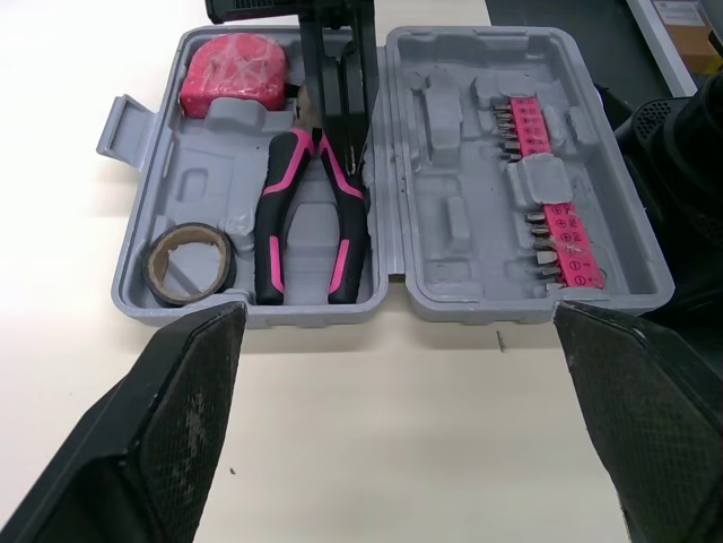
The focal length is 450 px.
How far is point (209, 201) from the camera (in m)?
0.232
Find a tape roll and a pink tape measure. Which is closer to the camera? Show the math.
Tape roll: at (193, 259), depth ≈ 20.9 cm
Pink tape measure: at (236, 65), depth ≈ 25.9 cm
Depths: 20.9 < 25.9
Answer: tape roll
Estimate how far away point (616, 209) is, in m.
0.219
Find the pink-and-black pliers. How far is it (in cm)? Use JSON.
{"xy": [354, 223], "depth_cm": 20.9}
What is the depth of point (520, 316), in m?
0.192
